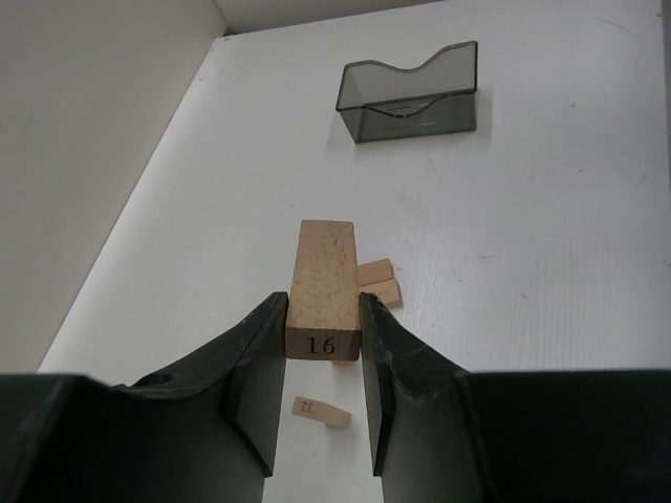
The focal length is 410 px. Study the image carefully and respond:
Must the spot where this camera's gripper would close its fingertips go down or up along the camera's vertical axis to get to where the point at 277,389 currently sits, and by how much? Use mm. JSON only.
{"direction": "down", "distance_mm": 21}

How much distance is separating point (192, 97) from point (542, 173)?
578 millimetres

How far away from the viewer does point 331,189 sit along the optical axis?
1.681 feet

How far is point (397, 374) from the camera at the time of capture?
0.244 feet

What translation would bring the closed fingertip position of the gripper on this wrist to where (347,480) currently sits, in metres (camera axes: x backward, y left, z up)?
(-0.208, -0.014, -0.180)

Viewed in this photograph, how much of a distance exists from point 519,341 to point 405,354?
31.5 centimetres

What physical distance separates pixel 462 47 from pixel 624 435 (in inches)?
20.03

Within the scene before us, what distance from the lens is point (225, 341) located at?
98 millimetres

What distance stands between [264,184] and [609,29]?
0.460 metres

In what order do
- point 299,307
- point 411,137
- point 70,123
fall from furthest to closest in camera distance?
1. point 70,123
2. point 411,137
3. point 299,307

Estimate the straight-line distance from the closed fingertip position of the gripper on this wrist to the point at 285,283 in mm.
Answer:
328

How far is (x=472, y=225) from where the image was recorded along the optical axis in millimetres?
427

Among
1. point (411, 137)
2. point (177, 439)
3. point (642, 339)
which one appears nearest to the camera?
point (177, 439)

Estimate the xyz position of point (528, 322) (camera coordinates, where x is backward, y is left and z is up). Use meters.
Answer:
(-0.366, -0.171, -0.058)

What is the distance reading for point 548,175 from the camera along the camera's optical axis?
423 mm

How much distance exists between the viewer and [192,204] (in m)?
0.585

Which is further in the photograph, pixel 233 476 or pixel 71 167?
pixel 71 167

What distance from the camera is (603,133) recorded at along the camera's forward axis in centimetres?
42.3

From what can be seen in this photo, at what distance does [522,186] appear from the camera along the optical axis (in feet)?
1.403

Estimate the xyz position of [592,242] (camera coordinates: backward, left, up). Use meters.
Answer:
(-0.379, -0.237, 0.014)

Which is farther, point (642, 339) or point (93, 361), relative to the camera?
point (93, 361)

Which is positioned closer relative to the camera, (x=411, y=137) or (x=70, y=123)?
(x=411, y=137)

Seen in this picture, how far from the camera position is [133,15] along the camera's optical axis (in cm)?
61.4

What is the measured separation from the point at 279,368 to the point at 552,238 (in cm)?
35.7

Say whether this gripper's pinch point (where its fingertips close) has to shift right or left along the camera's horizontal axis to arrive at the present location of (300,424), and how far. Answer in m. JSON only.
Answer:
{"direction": "left", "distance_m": 0.031}

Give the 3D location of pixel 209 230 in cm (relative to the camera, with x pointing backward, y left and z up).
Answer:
(-55.2, 17.4, 3.7)

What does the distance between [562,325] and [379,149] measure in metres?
0.291
